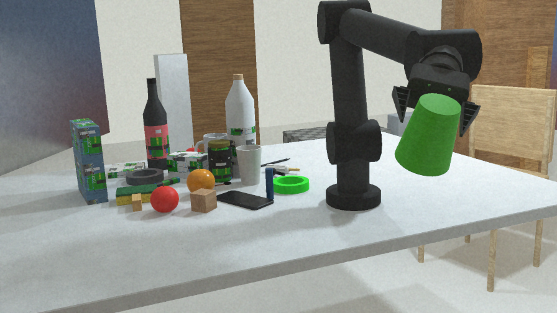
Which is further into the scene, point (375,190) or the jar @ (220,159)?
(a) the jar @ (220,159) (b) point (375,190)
(a) the jar @ (220,159)
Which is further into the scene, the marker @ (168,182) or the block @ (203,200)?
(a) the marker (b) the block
(a) the marker
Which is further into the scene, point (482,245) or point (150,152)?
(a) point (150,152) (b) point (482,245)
(b) point (482,245)
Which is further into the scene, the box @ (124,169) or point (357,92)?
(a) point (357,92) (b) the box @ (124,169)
(b) the box @ (124,169)
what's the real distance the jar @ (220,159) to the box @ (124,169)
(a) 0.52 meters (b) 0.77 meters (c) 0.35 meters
(c) 0.35 meters
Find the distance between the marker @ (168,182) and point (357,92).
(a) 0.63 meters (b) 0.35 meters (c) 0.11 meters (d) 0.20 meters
(a) 0.63 meters
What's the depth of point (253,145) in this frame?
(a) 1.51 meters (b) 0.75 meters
(a) 1.51 meters
